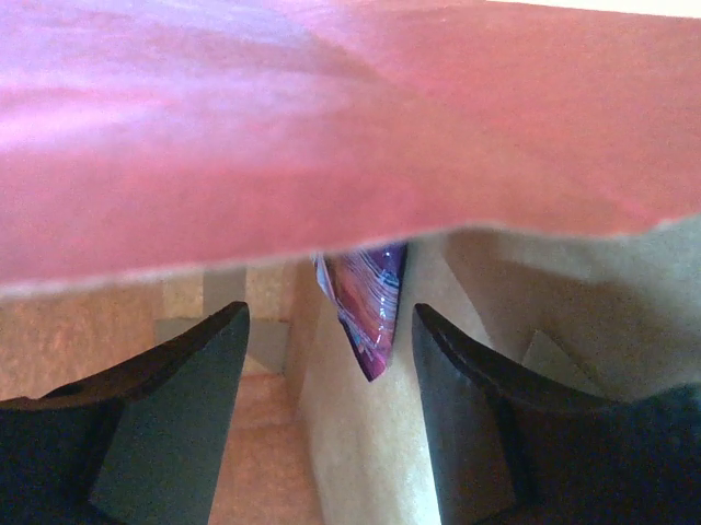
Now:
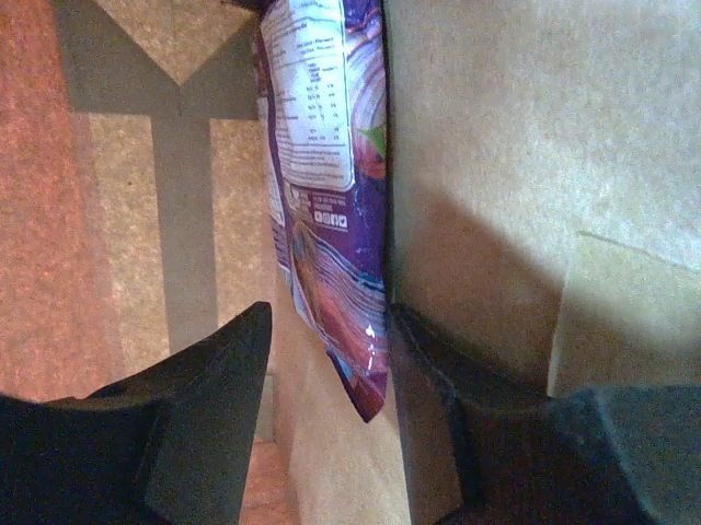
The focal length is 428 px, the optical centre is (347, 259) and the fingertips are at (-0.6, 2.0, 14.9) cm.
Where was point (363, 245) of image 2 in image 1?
[388, 251]
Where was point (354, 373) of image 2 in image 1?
[363, 343]
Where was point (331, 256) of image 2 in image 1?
[361, 254]
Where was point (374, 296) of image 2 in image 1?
[390, 291]
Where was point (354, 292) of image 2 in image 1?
[374, 284]
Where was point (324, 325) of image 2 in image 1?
[344, 302]
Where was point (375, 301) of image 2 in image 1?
[390, 294]
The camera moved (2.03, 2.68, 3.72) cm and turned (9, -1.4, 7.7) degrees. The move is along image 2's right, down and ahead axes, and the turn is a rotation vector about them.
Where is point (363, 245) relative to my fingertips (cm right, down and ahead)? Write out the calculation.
Same point in image 1: (388, 251)
Lens distortion: small
Without the rotation = (388, 251) rotated by (-9, 1.4, -7.7) degrees = (402, 312)
Shift in y = 312 - 245 = 67 px
Pixels from centre = 312 - 259 = 53 px
Depth = (focal length · move down - pixels from centre · move ahead) / shift = (428 · 2.68 - 53 · 3.72) / 67 = (1147.04 - 197.16) / 67 = 949.88 / 67 = 14.2 cm
Right of the camera = (x - centre x) · depth / focal length = (363 - 347) · 14.2 / 428 = 0.5 cm
Down from the camera = (y - centre y) · depth / focal length = (245 - 259) · 14.2 / 428 = -0.5 cm
From the fingertips = (right, down, depth) - fingertips = (0.5, -0.5, 14.2) - (-0.6, 2.0, 14.9) = (1.1, -2.5, -0.7) cm
Between the fingers? no
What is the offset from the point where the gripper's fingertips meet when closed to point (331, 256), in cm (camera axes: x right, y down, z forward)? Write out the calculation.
Same point in image 1: (361, 254)
Lens distortion: small
Without the rotation = (361, 254) rotated by (-9, 1.4, -7.7) degrees = (375, 319)
Shift in y = 319 - 256 = 63 px
Pixels from centre = 319 - 259 = 60 px
Depth = (focal length · move down - pixels from centre · move ahead) / shift = (428 · 2.68 - 60 · 3.72) / 63 = (1147.04 - 223.2) / 63 = 923.84 / 63 = 14.7 cm
Right of the camera = (x - centre x) · depth / focal length = (331 - 347) · 14.7 / 428 = -0.5 cm
Down from the camera = (y - centre y) · depth / focal length = (256 - 259) · 14.7 / 428 = -0.1 cm
From the fingertips = (right, down, depth) - fingertips = (-0.5, -0.1, 14.7) - (-0.6, 2.0, 14.9) = (0.1, -2.1, -0.2) cm
Between the fingers? maybe
